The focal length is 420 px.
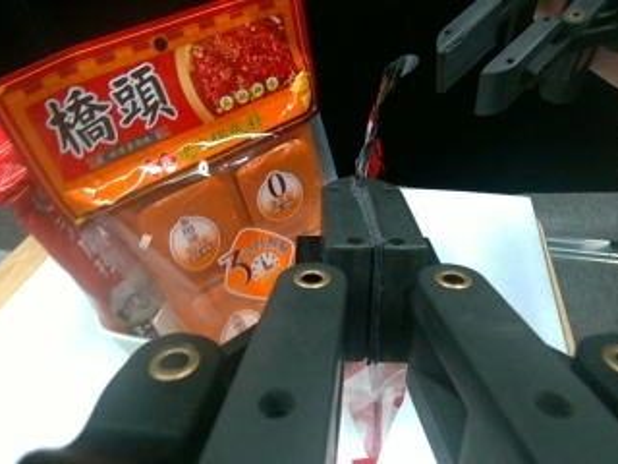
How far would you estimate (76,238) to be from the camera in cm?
26.3

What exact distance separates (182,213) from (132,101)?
72 mm

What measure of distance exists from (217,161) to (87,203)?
79 mm

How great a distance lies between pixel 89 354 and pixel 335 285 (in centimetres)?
35.4

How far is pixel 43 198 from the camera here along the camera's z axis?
0.237 metres

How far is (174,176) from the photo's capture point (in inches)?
10.35

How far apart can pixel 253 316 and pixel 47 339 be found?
204 mm

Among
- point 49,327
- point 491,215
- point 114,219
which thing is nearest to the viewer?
point 114,219

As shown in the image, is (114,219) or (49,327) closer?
(114,219)

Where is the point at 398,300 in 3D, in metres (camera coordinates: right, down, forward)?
(0.020, 0.015, 0.090)

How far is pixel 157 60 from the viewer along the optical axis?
0.241 meters

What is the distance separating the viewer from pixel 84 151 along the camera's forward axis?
0.237 meters

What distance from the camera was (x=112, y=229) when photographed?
256 mm

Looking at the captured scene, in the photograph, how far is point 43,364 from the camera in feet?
1.178

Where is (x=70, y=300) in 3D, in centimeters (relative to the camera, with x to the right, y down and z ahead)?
(-22.8, 6.6, 41.0)

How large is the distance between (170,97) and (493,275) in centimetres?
30.7

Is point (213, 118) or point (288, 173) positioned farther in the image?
point (288, 173)

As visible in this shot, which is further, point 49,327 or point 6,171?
point 49,327

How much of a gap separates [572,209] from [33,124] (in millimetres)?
1581

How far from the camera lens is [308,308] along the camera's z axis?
7.1 centimetres

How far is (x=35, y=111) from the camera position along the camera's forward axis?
0.214 m

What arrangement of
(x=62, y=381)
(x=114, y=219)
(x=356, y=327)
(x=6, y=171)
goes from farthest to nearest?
(x=62, y=381)
(x=114, y=219)
(x=6, y=171)
(x=356, y=327)

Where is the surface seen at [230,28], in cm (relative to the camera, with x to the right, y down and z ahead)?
(-4.7, -12.4, 25.5)
